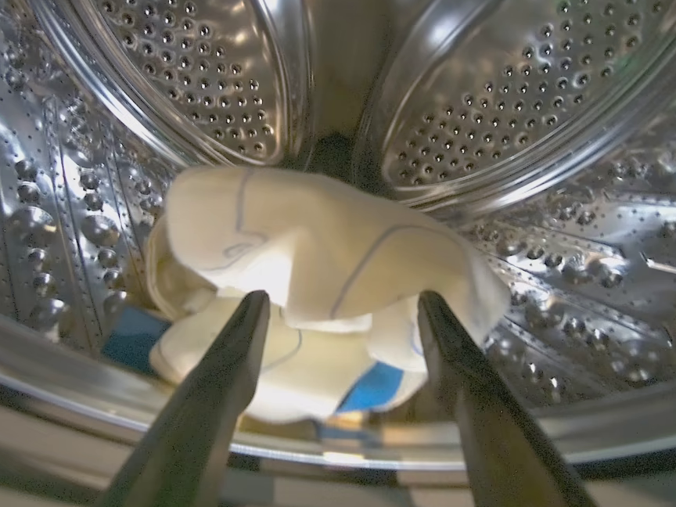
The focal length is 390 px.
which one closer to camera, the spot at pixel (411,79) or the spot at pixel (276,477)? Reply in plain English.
The nearer one is the spot at pixel (276,477).
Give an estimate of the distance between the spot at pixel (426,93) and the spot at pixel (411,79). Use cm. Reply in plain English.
1.7 cm or so.
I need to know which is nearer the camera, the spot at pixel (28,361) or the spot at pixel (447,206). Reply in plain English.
That would be the spot at pixel (28,361).
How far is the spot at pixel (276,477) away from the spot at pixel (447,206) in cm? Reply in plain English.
Roughly 25.6 cm in a straight line.
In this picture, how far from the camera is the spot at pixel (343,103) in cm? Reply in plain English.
The depth is 32.1 cm.
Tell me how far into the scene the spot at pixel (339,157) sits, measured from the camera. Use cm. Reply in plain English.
35.5 cm from the camera.
